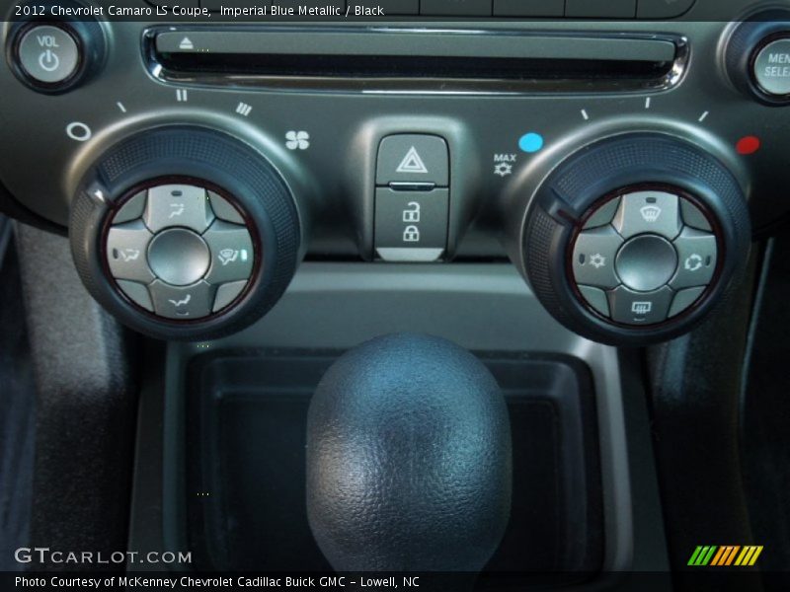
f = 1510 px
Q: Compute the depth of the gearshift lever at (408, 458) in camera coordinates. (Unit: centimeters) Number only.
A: 40.0
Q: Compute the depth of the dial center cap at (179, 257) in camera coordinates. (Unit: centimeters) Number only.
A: 44.7
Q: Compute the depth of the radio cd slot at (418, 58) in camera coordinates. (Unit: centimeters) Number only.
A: 45.6
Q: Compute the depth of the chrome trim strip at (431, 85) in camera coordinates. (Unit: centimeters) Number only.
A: 45.8
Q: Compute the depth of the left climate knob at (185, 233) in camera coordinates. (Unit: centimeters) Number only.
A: 44.4
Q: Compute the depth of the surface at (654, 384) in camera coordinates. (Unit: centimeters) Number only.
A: 53.5
